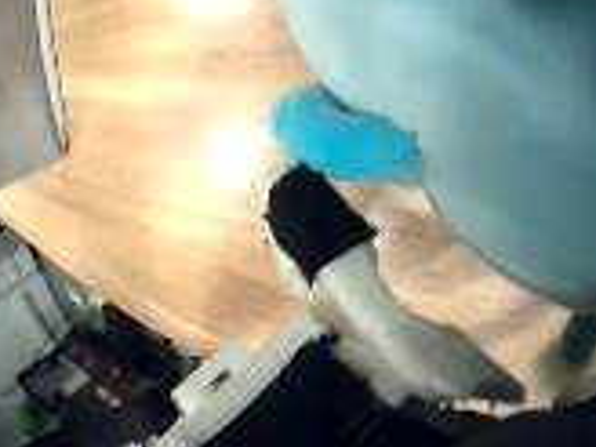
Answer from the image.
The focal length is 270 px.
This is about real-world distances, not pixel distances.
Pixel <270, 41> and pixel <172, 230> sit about 111 mm from each other.
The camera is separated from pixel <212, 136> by 103 mm.
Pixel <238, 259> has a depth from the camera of 141 mm.
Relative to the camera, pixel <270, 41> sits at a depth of 78 mm.
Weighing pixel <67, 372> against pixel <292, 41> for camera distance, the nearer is pixel <292, 41>.
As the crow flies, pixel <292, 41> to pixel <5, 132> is 148 mm.
